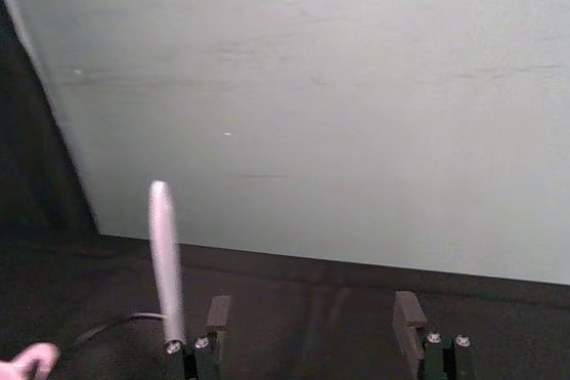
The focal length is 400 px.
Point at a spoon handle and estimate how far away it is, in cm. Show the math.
Location: (166, 259)
Endpoints: (153, 263), (179, 260)
Size in pixels = √((179 - 153)² + (263 - 260)²) = 26 px
Physical size ≈ 1.3 cm
Depth = focal length × physical size / size in pixels = 400 × 1.3 / 26 = 20.0 cm
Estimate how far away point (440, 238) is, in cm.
76.1
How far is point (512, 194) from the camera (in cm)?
68.4
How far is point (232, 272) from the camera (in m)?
0.462
